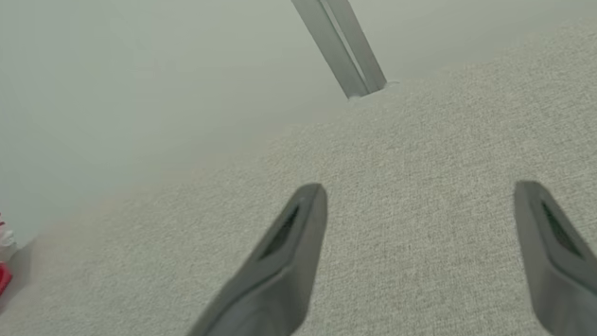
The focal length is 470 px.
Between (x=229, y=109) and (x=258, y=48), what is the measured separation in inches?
5.16

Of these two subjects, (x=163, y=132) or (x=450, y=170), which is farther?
(x=163, y=132)

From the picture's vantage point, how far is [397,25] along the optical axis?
707mm

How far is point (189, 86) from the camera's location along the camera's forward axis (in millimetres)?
848

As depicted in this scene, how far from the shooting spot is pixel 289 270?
0.09 m

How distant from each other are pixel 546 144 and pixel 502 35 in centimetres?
48.3

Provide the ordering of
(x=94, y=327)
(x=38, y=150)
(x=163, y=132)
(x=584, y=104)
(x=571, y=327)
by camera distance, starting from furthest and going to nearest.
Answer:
1. (x=38, y=150)
2. (x=163, y=132)
3. (x=94, y=327)
4. (x=584, y=104)
5. (x=571, y=327)

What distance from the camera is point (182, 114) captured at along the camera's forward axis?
885 millimetres

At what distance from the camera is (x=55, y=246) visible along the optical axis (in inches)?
22.02

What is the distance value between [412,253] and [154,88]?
27.80 inches

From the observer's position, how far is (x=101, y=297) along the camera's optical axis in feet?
1.32

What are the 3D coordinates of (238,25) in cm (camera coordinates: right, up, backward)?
(-9.0, 22.4, -76.3)

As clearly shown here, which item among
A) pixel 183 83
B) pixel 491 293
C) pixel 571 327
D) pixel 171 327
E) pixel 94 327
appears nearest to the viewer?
pixel 571 327

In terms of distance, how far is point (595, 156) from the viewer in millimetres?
233

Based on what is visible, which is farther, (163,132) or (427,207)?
(163,132)

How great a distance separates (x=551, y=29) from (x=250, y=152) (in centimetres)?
31.3

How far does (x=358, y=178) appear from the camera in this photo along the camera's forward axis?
338mm

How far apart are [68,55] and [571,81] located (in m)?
0.81

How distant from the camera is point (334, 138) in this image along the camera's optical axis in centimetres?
41.1

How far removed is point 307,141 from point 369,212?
14.9 cm

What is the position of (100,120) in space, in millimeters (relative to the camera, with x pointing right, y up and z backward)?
(-347, 86, -929)

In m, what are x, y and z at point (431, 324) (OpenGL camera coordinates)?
(0.062, -0.074, -0.214)

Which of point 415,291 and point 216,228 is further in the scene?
point 216,228
